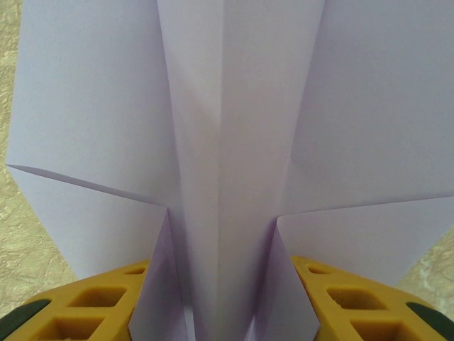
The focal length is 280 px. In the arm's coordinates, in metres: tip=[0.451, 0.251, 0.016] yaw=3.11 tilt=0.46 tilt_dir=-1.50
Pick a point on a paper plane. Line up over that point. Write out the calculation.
Paper plane: pixel (234, 141)
Going straight down, the gripper lands at: (227, 269)
Offset right in the image ≈ 0.003 m
Offset up in the image ≈ 0.041 m
Image right, in the arm's axes = (cos(yaw), sin(yaw)) = (cos(3.11), sin(3.11)) = (-1.000, 0.032)
Image up, in the arm's axes = (-sin(yaw), cos(yaw)) = (-0.032, -1.000)
Move = offset right × image right + offset up × image up = 0.003 × (-1.000, 0.032) + 0.041 × (-0.032, -1.000) = (-0.004, -0.041) m
Target = tip + move = (0.451, 0.251) + (-0.004, -0.041) = (0.447, 0.210) m
Distance to move = √((-0.004)² + (-0.041)²) = 0.041 m
Lined up already (within 0.02 m)? 0.041 ≥ 0.02, so no
